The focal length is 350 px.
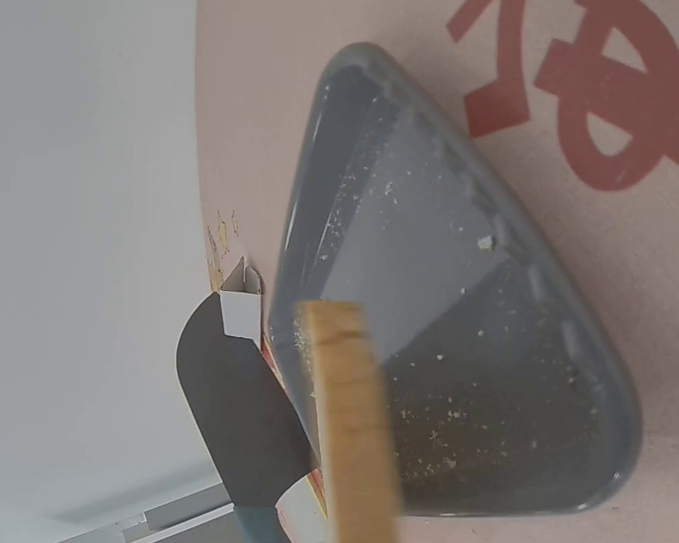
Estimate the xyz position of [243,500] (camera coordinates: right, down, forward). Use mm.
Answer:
(-62, 136, 181)

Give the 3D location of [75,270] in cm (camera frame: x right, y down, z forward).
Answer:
(-33.5, -1.9, 39.8)

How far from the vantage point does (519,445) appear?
63 millimetres

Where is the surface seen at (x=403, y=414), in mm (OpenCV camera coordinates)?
(20, 45, 104)

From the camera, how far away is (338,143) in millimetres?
97

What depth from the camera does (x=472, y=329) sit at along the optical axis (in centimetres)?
7.4

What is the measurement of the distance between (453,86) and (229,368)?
0.744 feet

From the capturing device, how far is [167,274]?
48.1cm

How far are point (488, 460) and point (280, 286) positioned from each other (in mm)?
109

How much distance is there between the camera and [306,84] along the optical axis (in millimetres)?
125

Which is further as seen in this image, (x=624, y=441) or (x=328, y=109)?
(x=328, y=109)

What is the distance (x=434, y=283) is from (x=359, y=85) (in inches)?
1.93

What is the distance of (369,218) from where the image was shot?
10.2cm

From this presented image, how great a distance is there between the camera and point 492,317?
6.8cm

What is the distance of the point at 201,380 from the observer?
0.23 metres

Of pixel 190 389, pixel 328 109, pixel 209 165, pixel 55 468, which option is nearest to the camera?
pixel 328 109

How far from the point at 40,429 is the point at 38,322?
346mm

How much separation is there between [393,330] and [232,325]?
0.17m

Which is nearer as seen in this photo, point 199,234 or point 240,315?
point 240,315

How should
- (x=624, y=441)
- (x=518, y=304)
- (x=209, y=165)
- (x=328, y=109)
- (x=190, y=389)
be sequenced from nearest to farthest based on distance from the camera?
(x=624, y=441)
(x=518, y=304)
(x=328, y=109)
(x=190, y=389)
(x=209, y=165)

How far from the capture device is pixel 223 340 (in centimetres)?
25.6

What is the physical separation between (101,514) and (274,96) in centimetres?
163.2

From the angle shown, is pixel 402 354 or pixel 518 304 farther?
pixel 402 354
